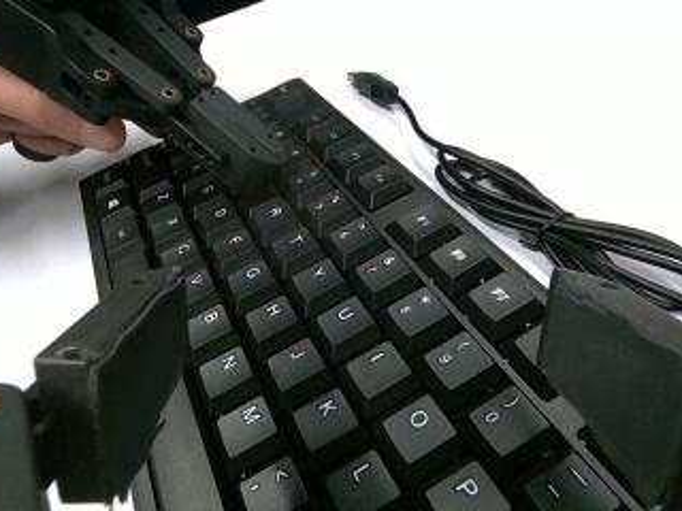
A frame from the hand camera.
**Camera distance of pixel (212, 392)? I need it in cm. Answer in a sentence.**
Pixel (212, 392) appears at a camera distance of 13.2 centimeters.

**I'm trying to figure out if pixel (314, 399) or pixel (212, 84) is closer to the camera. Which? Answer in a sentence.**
Checking pixel (314, 399) against pixel (212, 84), the one with less depth is pixel (314, 399).

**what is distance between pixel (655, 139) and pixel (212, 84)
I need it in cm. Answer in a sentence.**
The actual distance between pixel (655, 139) and pixel (212, 84) is close to 18.5 centimeters.

